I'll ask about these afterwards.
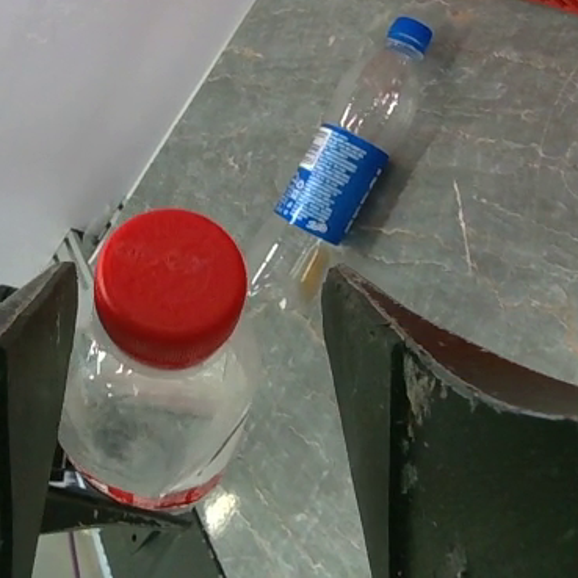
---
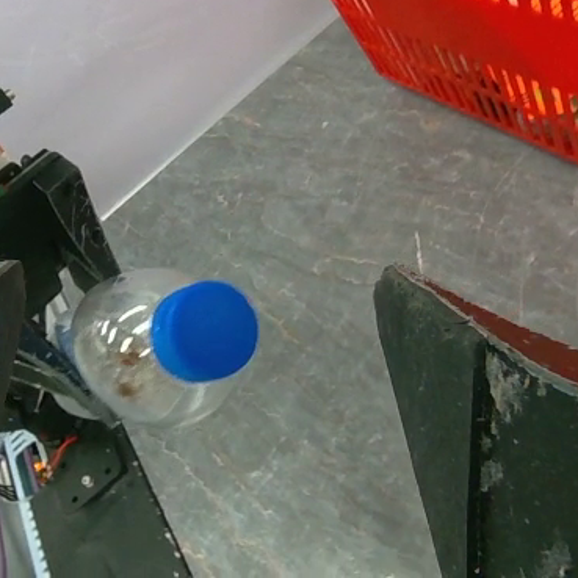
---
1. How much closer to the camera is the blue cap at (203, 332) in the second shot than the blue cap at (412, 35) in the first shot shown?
25.6 cm
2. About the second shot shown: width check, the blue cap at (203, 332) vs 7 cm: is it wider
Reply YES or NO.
NO
